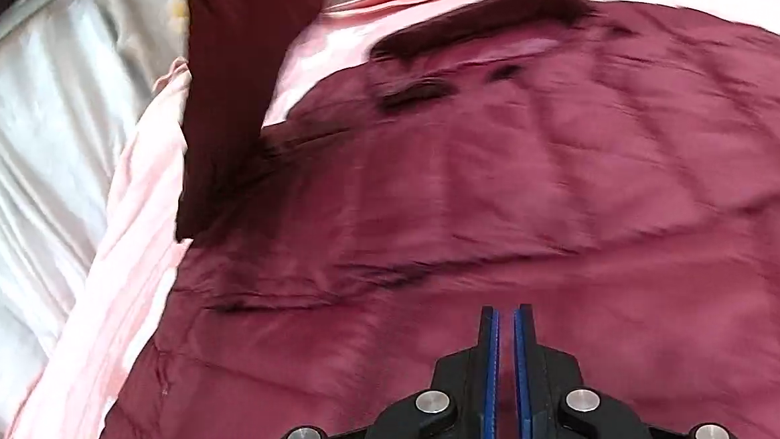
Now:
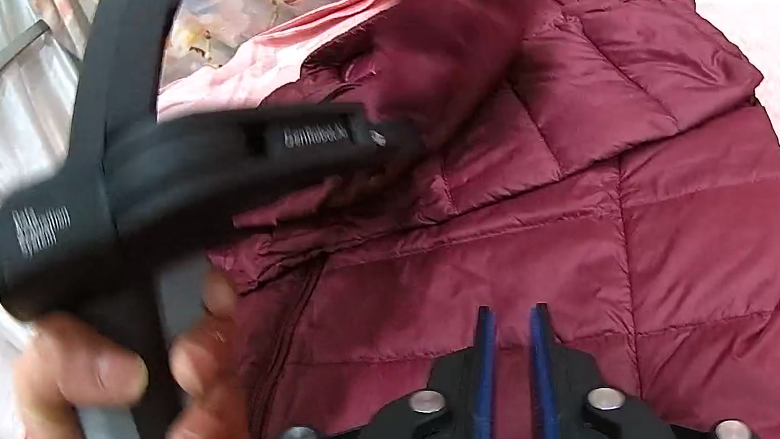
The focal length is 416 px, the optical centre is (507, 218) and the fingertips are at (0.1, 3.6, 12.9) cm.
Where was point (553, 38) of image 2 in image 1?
[672, 67]
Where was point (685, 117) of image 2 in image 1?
out of view
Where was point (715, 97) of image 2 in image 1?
out of view
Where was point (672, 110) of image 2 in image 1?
out of view
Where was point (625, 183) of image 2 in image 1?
[771, 234]
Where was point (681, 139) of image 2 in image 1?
out of view
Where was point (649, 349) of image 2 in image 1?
out of view
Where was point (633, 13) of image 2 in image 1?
[750, 52]
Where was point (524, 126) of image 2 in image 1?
[660, 161]
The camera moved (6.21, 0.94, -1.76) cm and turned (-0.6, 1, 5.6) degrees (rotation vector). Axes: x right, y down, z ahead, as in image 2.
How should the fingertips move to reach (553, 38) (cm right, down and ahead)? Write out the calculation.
Same point in image 1: (672, 67)
Lens distortion: too large to triangulate
Depth ≈ 25.6 cm
Right of the camera ≈ 3.0 cm
Down from the camera ≈ -11.9 cm
From the fingertips = (right, down, depth) − fingertips = (3.0, -11.9, 25.6) − (0.1, 3.6, 12.9) = (2.9, -15.5, 12.7) cm
Between the fingers? no
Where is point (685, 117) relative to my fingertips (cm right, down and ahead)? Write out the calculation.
Same point in image 1: out of view, so can't triangulate
Depth ≈ 18.3 cm
Right of the camera ≈ 8.5 cm
Down from the camera ≈ -4.8 cm
From the fingertips = (right, down, depth) − fingertips = (8.5, -4.8, 18.3) − (0.1, 3.6, 12.9) = (8.4, -8.4, 5.4) cm
Between the fingers? no
